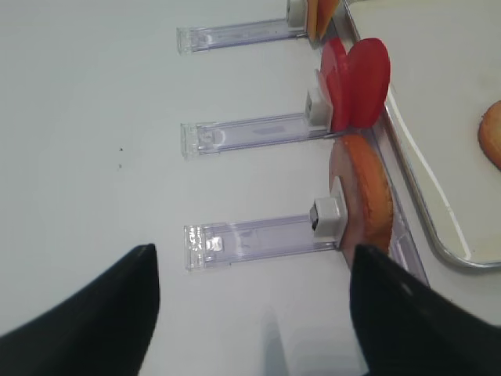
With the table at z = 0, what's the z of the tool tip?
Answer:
around 19.2 cm
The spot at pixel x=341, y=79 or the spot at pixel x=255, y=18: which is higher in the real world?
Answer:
the spot at pixel x=341, y=79
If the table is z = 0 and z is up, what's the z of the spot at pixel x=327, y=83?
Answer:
around 4.6 cm
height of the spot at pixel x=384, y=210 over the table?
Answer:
around 9.2 cm
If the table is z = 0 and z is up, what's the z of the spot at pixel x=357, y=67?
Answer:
around 6.4 cm
